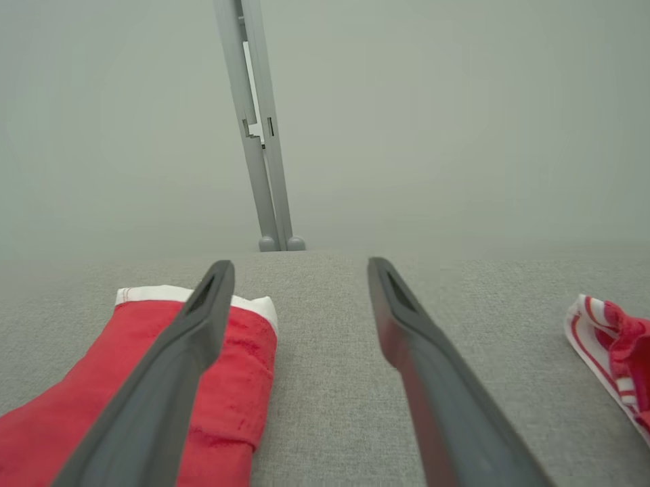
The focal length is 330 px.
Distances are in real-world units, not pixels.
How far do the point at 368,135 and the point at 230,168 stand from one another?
293 millimetres

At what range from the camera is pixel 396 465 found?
195 mm

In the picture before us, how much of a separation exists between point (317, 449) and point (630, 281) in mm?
330

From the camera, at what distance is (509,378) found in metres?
0.24

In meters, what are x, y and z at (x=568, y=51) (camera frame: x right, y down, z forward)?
(0.398, -0.316, 0.572)

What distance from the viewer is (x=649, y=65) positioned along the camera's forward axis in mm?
576

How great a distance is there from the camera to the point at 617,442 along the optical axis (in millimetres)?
199

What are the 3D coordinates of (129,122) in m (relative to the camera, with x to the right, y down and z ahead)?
(-0.412, -0.258, 0.662)

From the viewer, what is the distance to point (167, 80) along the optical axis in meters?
0.62

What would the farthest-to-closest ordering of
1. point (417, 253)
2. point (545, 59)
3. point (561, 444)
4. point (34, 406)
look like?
1. point (545, 59)
2. point (417, 253)
3. point (561, 444)
4. point (34, 406)

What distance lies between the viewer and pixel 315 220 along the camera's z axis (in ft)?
2.42

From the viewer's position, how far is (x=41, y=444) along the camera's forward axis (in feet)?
0.53

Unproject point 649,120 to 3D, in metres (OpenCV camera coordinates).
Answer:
(0.564, -0.214, 0.615)

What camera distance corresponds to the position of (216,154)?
27.09 inches

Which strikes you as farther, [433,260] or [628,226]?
[628,226]

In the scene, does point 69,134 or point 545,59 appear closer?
point 545,59

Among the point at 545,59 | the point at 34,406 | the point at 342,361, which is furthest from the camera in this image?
the point at 545,59

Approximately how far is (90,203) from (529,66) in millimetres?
949

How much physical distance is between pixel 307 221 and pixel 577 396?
1.868 ft

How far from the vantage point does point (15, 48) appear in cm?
59.4

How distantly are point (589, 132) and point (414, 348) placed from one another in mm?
744

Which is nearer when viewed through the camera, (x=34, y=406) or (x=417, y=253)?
(x=34, y=406)

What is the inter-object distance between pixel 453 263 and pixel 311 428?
243 mm
